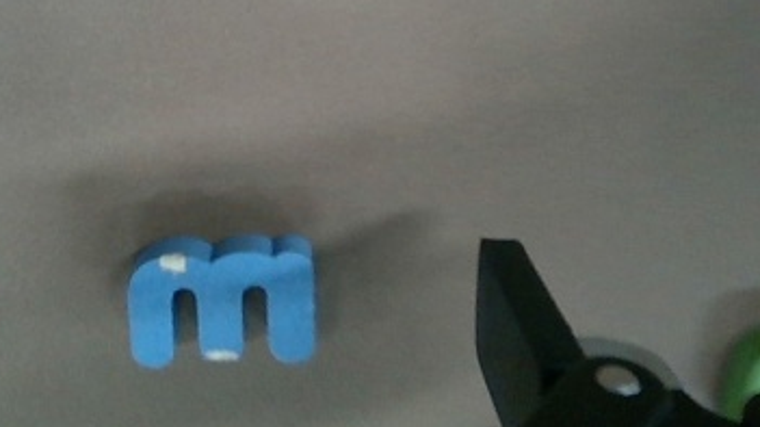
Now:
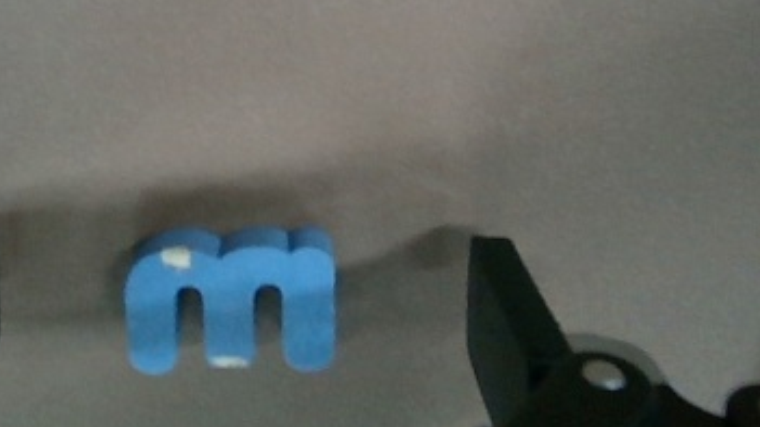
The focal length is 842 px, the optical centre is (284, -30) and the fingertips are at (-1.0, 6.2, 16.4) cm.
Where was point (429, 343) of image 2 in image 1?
[401, 333]
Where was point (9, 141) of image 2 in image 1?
[16, 147]
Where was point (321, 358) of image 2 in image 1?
[303, 351]
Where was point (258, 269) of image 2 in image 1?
[245, 272]
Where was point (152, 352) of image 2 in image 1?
[152, 349]
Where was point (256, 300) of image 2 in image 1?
[244, 300]
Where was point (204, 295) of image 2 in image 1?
[198, 296]
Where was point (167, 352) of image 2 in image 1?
[166, 349]
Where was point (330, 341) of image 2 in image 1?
[311, 336]
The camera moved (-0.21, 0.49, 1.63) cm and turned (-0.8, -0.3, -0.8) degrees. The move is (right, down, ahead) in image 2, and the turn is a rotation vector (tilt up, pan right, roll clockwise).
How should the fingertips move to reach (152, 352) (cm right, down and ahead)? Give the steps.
Match in image 1: (152, 349)
Lens distortion: small, but the point shifts too little to triangulate reliably
Estimated depth ≈ 14.7 cm
Right of the camera = (x − centre x) × depth / focal length = (152 − 284) × 14.7 / 842 = -2.3 cm
Down from the camera = (y − centre y) × depth / focal length = (352 − (-30)) × 14.7 / 842 = 6.7 cm
From the fingertips = (right, down, depth) − fingertips = (-2.3, 6.7, 14.7) − (-1.0, 6.2, 16.4) = (-1.3, 0.5, -1.7) cm
Is that point where the fingertips would close? yes
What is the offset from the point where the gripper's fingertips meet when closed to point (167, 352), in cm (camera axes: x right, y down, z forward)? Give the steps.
Match in image 1: (166, 349)
Lens distortion: small, but the point shifts too little to triangulate reliably
Estimated depth ≈ 14.7 cm
Right of the camera = (x − centre x) × depth / focal length = (167 − 284) × 14.7 / 842 = -2.0 cm
Down from the camera = (y − centre y) × depth / focal length = (352 − (-30)) × 14.7 / 842 = 6.7 cm
From the fingertips = (right, down, depth) − fingertips = (-2.0, 6.7, 14.7) − (-1.0, 6.2, 16.4) = (-1.0, 0.5, -1.7) cm
Is that point where the fingertips would close? yes
